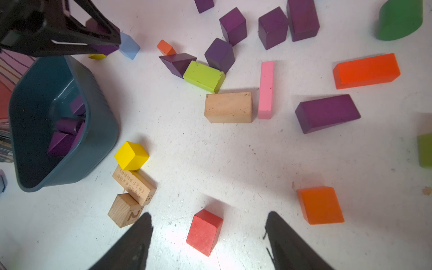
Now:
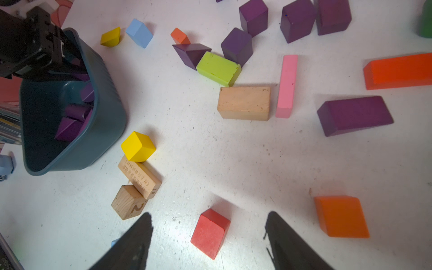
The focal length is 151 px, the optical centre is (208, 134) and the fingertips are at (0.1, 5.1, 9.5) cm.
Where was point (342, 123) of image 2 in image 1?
[316, 121]
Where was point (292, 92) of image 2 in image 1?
[270, 96]
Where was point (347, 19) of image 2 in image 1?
[316, 26]
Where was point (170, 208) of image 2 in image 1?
[166, 212]
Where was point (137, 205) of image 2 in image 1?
[134, 212]
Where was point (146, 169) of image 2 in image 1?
[140, 176]
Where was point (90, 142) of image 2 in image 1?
[83, 155]
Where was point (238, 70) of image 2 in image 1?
[222, 77]
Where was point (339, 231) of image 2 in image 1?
[319, 219]
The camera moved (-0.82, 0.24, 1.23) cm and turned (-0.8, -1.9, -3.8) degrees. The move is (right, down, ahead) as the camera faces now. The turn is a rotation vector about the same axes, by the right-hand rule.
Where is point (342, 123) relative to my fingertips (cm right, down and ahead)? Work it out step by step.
Same point in image 1: (316, 121)
Lens distortion: small
With the camera's turn undone = (316, 121) rotated by (0.8, 1.9, 3.8) degrees = (325, 126)
Shift in x = 325 - 342 = -17 px
Pixels from centre = 325 - 208 = 117 px
Depth = (focal length × move right - pixels from centre × move ahead) / shift = (151 × (-0.82) - 117 × 1.23) / (-17) = (-123.82 - 143.91) / (-17) = -267.73 / (-17) = 15.7 cm
Right of the camera = (x - centre x) × depth / focal length = (342 - 208) × 15.7 / 151 = 13.9 cm
Down from the camera = (y - centre y) × depth / focal length = (123 - 134) × 15.7 / 151 = -1.1 cm
Offset = (right, down, depth) - fingertips = (13.9, -1.1, 15.7) - (0.1, 5.1, 9.5) = (13.8, -6.2, 6.2) cm
Would closing now pinch that exact spot? no
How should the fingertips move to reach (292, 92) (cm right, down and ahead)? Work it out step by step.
Same point in image 1: (270, 96)
Lens distortion: small
With the camera's turn undone = (270, 96) rotated by (0.8, 1.9, 3.8) degrees = (279, 98)
Shift in x = 279 - 292 = -13 px
Pixels from centre = 279 - 208 = 71 px
Depth = (focal length × move right - pixels from centre × move ahead) / shift = (151 × (-0.82) - 71 × 1.23) / (-13) = (-123.82 - 87.33) / (-13) = -211.15 / (-13) = 16.2 cm
Right of the camera ≈ 9.0 cm
Down from the camera ≈ -4.2 cm
Offset = (right, down, depth) - fingertips = (9.0, -4.2, 16.2) - (0.1, 5.1, 9.5) = (8.9, -9.3, 6.7) cm
Would closing now pinch that exact spot? no
